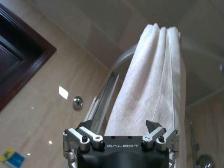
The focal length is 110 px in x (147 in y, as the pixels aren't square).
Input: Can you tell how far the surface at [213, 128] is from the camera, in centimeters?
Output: ~88.3 centimeters
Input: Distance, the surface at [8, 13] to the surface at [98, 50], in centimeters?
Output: ~82.6 centimeters
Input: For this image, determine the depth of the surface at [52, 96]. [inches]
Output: ~36.2 inches
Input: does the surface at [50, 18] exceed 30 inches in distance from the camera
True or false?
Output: true
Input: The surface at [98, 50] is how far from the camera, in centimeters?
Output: ~120.6 centimeters
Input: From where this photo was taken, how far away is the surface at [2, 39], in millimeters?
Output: ~931 millimeters
